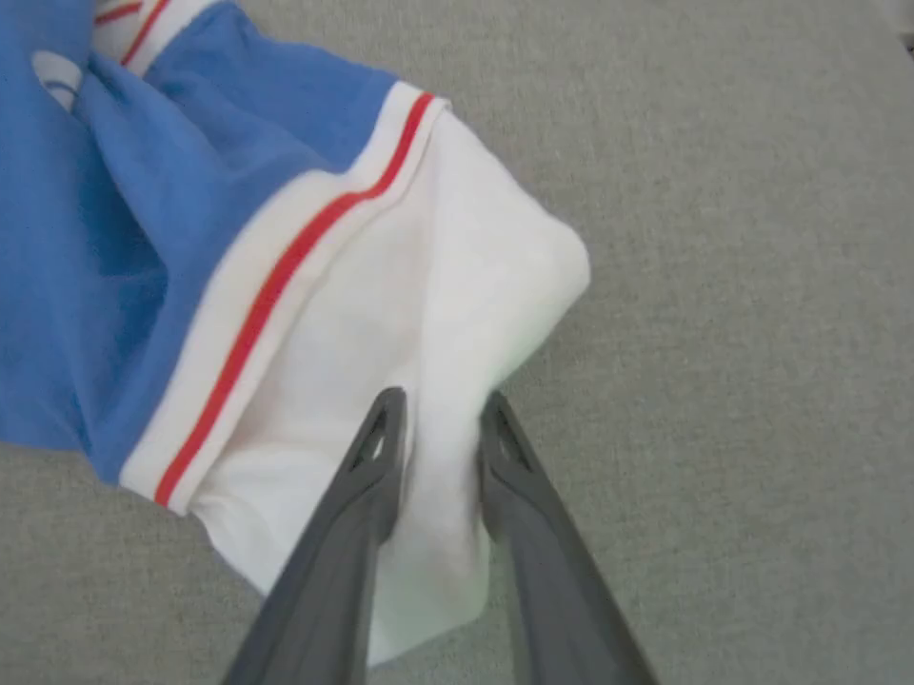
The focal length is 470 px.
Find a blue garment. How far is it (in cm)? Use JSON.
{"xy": [38, 220], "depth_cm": 11.1}
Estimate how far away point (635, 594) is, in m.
0.126
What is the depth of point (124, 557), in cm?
12.1
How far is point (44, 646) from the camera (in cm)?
11.7
